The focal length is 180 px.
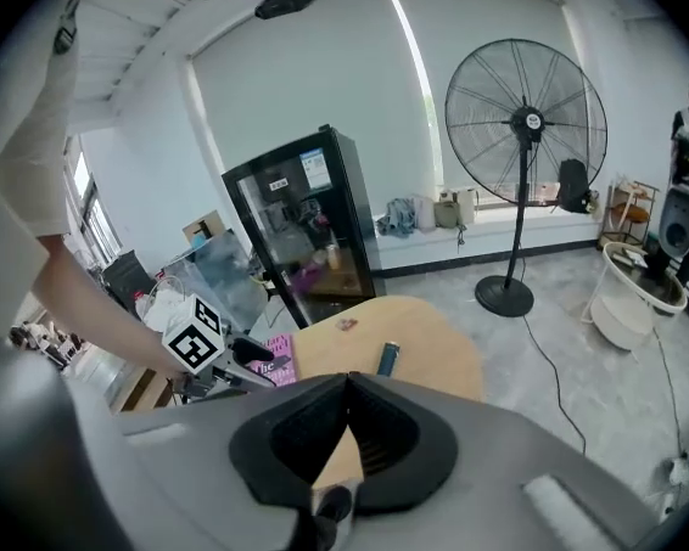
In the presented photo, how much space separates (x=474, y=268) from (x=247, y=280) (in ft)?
6.462

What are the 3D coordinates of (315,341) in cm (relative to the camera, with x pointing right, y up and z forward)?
(-10.0, -22.8, 61.3)

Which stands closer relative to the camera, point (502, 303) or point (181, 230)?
point (502, 303)

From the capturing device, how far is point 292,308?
31.44 inches

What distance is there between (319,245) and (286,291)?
24.8 cm

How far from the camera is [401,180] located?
1.323 meters

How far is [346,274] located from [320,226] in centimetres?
22.2

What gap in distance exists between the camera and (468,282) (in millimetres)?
1243

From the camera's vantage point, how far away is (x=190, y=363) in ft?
0.642

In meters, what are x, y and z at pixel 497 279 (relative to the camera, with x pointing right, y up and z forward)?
(1.113, -0.016, 1.114)

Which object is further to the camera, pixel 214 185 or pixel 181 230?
pixel 181 230

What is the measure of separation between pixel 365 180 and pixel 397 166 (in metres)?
0.267

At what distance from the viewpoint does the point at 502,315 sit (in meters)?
0.907

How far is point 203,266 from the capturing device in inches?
44.68

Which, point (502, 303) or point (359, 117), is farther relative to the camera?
point (359, 117)

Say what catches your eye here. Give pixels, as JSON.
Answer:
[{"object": "glass-door fridge", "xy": [295, 226]}]

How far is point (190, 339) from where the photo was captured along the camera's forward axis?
0.637 feet

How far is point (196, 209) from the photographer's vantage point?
1.411m
